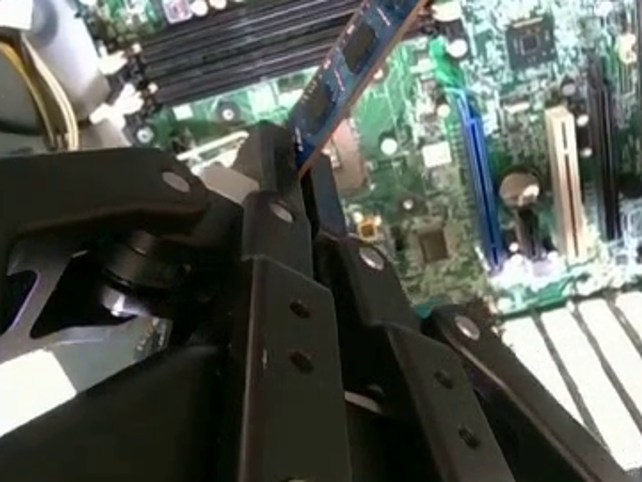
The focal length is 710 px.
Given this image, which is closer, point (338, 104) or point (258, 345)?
point (258, 345)

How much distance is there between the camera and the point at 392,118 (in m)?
0.346

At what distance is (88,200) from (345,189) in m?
0.274

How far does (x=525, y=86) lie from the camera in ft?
1.118

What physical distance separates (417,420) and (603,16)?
0.293m

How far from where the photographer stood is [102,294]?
4.17 inches

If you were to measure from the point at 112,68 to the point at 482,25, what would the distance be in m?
0.170

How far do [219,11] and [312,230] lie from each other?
20.4cm

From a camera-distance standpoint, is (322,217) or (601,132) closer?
(322,217)

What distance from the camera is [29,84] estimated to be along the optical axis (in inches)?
12.86

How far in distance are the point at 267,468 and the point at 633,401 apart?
1.078 ft

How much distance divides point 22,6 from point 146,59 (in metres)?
0.059

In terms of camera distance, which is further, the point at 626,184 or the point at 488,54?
the point at 626,184

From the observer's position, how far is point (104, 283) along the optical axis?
0.106m

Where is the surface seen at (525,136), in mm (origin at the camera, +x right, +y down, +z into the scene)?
(101, -52, 355)

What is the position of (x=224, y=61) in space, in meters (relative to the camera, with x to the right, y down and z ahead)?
(-0.045, -0.083, 0.319)

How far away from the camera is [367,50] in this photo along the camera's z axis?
0.475 ft

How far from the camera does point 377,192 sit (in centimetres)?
36.8

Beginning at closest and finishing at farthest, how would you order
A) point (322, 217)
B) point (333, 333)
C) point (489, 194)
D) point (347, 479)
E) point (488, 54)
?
1. point (347, 479)
2. point (333, 333)
3. point (322, 217)
4. point (488, 54)
5. point (489, 194)

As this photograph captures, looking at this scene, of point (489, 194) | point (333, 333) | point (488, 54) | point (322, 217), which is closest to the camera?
point (333, 333)

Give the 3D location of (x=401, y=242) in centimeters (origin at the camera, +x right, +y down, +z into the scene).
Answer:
(4.2, 0.0, 38.2)

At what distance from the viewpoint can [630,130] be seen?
35.7cm

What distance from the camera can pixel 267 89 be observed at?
1.098 feet
